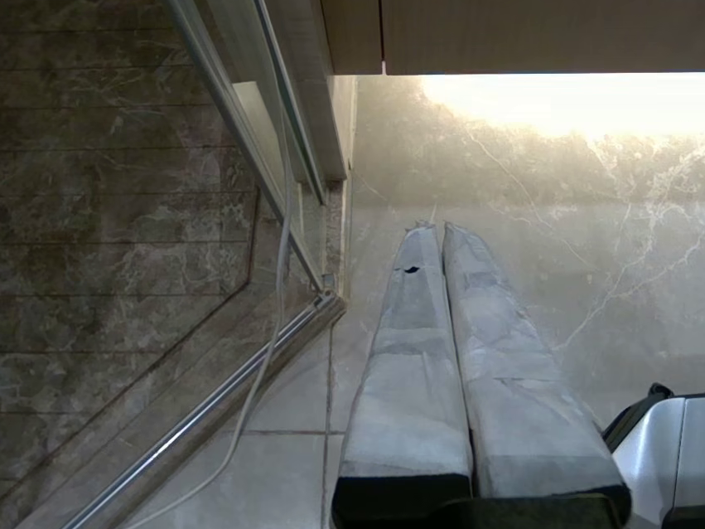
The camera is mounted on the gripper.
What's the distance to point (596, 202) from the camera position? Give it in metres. 0.778 metres or so.
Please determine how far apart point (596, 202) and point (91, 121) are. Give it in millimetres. They're about 807 millimetres apart.
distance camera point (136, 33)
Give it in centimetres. Roughly 93.5 centimetres from the viewpoint.
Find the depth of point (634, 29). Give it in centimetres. About 55.1 centimetres.
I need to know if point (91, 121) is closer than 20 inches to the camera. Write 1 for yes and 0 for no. 0
